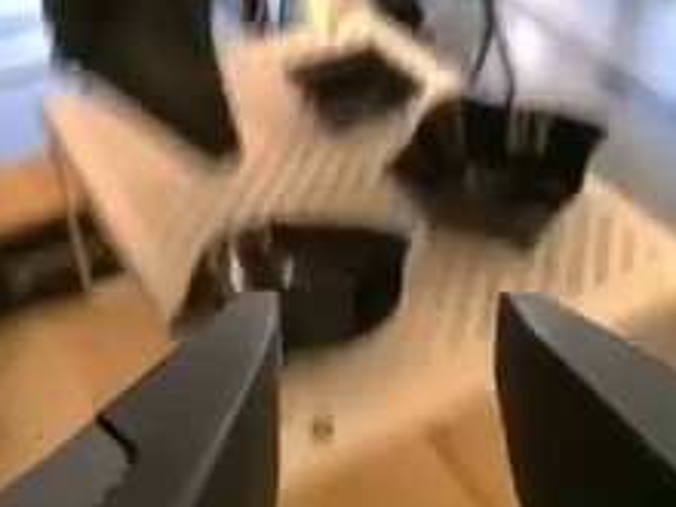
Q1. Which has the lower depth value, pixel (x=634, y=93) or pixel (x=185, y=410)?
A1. In the comparison between pixel (x=634, y=93) and pixel (x=185, y=410), the closer to the camera is pixel (x=185, y=410).

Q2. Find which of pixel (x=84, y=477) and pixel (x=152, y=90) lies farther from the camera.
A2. Between pixel (x=84, y=477) and pixel (x=152, y=90), the object deeper in the scene is pixel (x=152, y=90).

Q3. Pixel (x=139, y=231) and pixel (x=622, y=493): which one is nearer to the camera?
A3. Depth-wise, of pixel (x=139, y=231) and pixel (x=622, y=493), the nearer is pixel (x=622, y=493).

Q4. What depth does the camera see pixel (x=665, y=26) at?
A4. Relative to the camera, pixel (x=665, y=26) sits at a depth of 274.5 centimeters.

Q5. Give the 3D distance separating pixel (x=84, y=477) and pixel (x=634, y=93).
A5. distance from pixel (x=84, y=477) to pixel (x=634, y=93) is roughly 256.9 centimeters

